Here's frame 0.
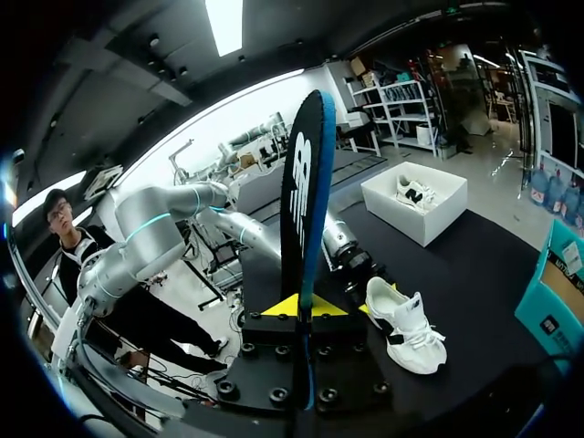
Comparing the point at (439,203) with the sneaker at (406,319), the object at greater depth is the point at (439,203).
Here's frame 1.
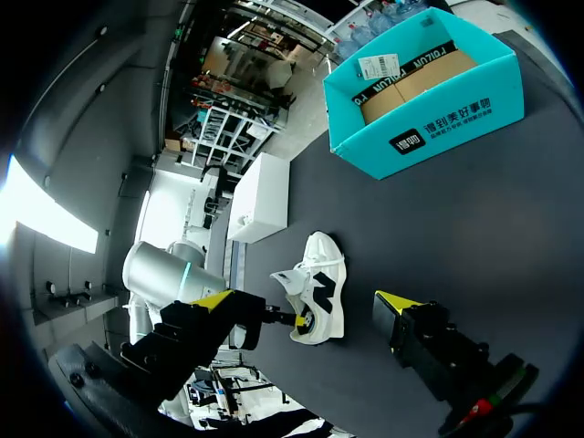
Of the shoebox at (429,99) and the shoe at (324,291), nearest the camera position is the shoebox.
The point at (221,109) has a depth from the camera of 2640 mm.
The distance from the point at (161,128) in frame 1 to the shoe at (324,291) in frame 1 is 5166 mm.
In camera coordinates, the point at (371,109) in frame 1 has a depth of 461 mm.
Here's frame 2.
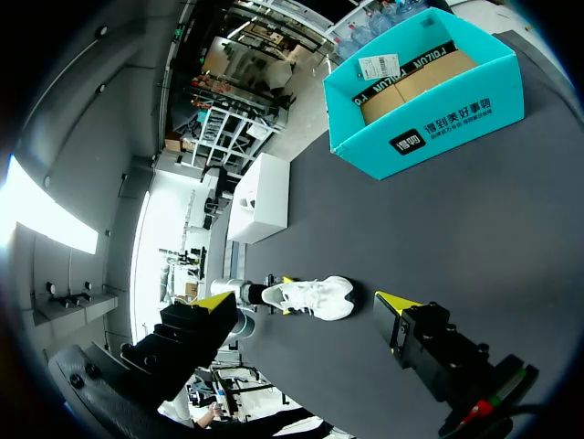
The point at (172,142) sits 3510 mm from the camera.
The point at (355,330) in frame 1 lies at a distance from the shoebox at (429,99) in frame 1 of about 477 mm.
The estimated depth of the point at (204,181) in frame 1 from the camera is 3438 mm.
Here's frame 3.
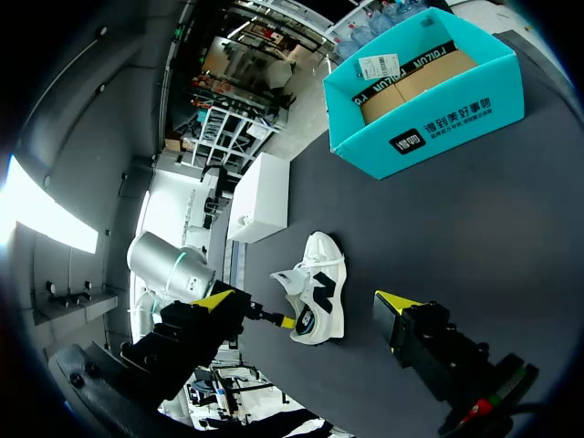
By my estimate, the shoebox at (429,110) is 208 mm from the camera.
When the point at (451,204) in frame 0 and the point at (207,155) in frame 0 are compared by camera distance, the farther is the point at (207,155) in frame 0.
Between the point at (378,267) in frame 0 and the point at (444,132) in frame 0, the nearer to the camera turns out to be the point at (378,267) in frame 0.
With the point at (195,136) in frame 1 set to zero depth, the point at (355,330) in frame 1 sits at -2837 mm.
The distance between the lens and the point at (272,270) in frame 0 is 812 mm.
